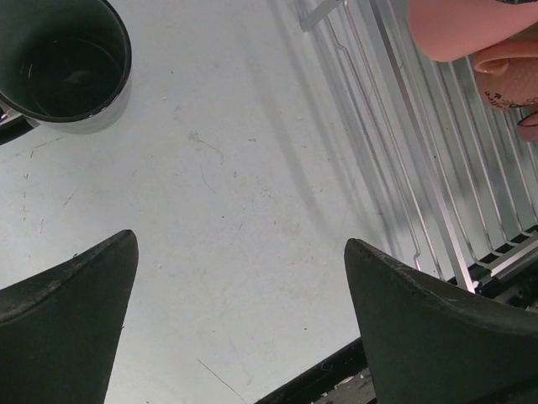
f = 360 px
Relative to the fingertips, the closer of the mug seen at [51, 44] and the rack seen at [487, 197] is the mug.
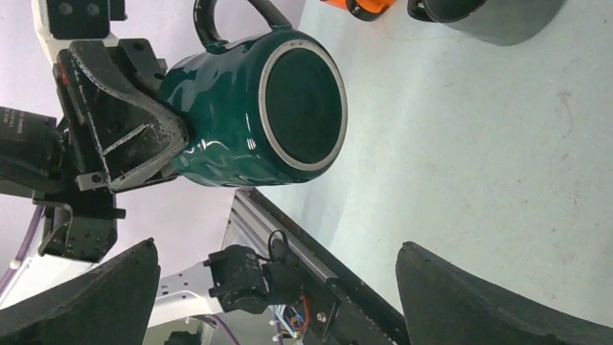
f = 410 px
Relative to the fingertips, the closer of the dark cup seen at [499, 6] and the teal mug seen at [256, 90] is the teal mug.
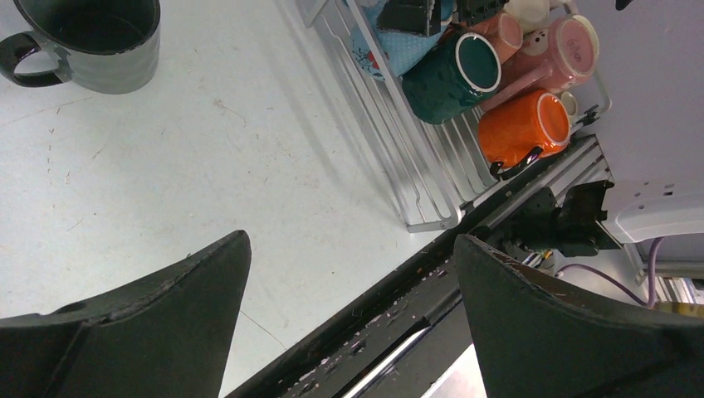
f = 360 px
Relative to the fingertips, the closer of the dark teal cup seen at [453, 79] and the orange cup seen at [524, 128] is the dark teal cup.
